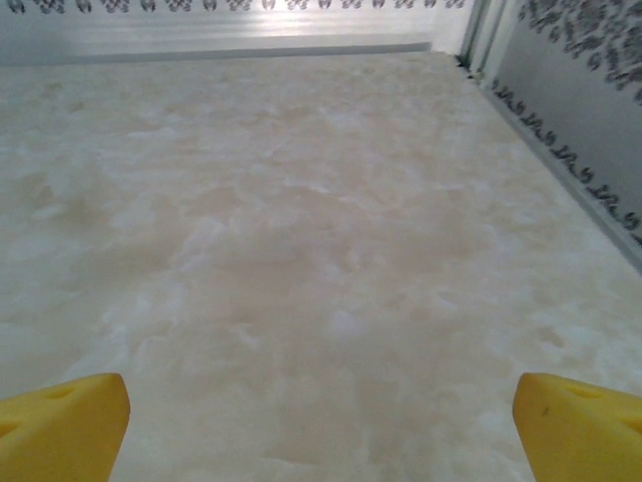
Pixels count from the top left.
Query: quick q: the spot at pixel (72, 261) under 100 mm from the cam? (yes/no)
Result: no
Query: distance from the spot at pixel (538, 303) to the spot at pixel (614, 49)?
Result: Estimated: 245 mm.
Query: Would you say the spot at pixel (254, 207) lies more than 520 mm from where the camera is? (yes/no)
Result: no
